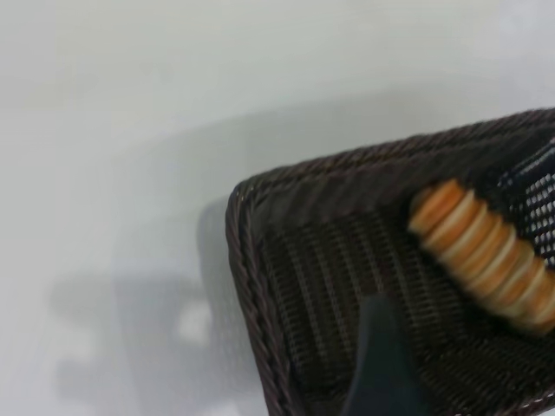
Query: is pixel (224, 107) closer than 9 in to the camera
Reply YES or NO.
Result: NO
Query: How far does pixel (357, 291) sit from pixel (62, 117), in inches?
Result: 10.6 in
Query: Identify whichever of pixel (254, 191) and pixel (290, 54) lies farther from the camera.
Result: pixel (290, 54)
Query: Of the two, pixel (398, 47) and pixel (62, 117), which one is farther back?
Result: pixel (398, 47)
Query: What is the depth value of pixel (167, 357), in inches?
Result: 15.8 in
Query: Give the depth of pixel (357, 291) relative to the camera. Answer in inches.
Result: 16.9 in
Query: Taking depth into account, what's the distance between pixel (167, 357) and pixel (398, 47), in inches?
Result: 13.6 in
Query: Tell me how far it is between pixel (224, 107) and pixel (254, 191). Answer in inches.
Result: 5.6 in
